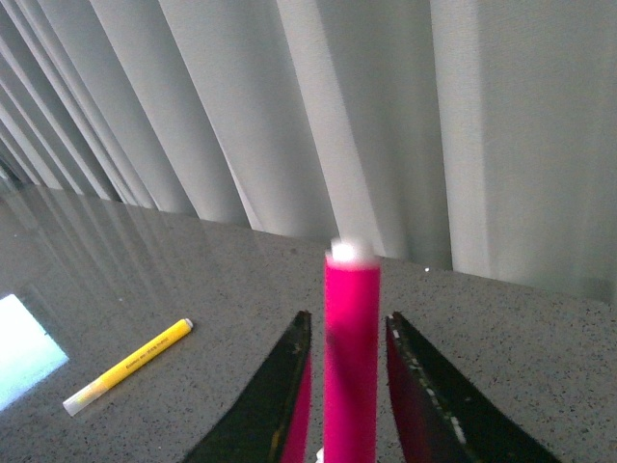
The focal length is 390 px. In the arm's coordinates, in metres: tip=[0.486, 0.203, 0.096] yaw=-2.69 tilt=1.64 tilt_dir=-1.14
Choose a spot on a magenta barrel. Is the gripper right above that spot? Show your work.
Magenta barrel: pixel (350, 366)
Going straight down, the gripper lands at: (338, 322)
Offset right in the picture ≈ 0.001 m
Offset up in the picture ≈ -0.008 m
Picture right, in the arm's axes = (cos(yaw), sin(yaw)) = (cos(-2.69), sin(-2.69)) = (-0.900, -0.436)
Picture up, in the arm's axes = (-sin(yaw), cos(yaw)) = (0.436, -0.900)
Move = offset right × picture right + offset up × picture up = 0.001 × (-0.900, -0.436) + (-0.008) × (0.436, -0.900) = (-0.004, 0.007) m
Target = tip + move = (0.486, 0.203) + (-0.004, 0.007) = (0.482, 0.210) m
Distance to move = √((-0.004)² + 0.007²) = 0.008 m
Lined up (within 0.02 m)? 0.008 < 0.02, so yes
